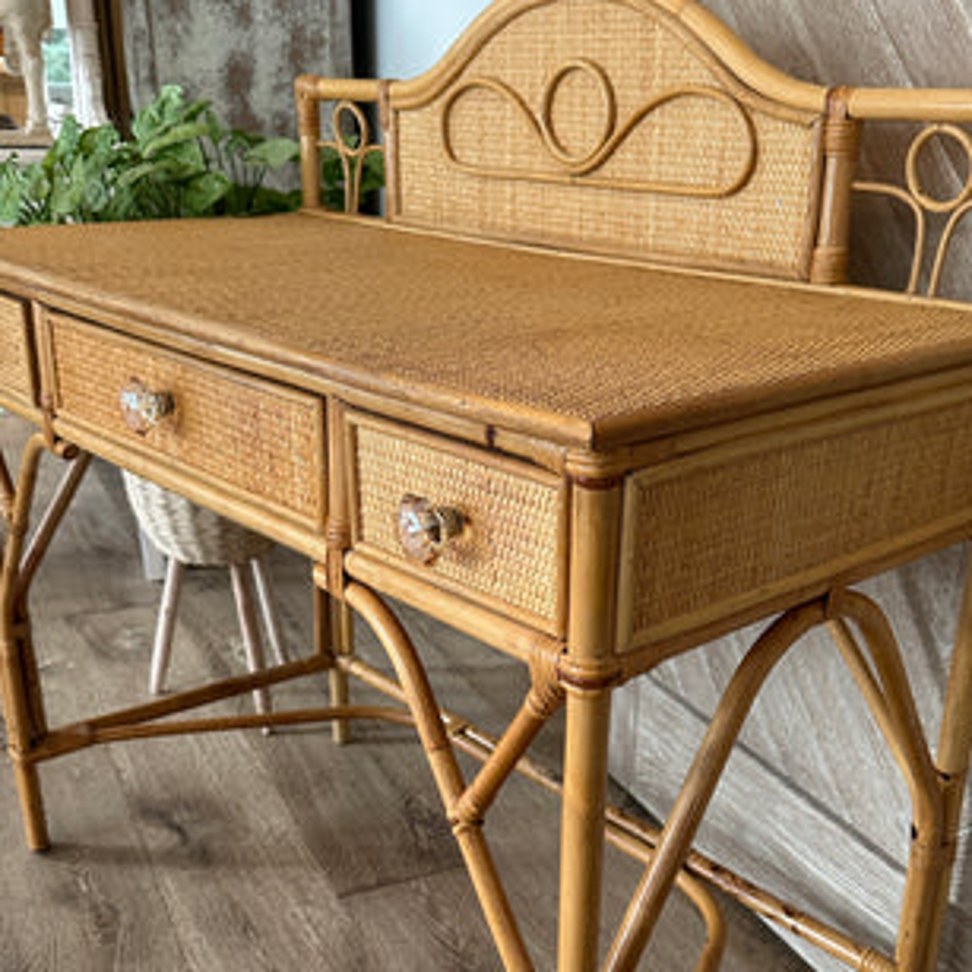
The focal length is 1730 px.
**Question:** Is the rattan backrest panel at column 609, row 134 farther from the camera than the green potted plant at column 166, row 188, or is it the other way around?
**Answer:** The green potted plant.

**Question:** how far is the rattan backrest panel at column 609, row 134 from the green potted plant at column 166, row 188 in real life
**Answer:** 38.9 in.

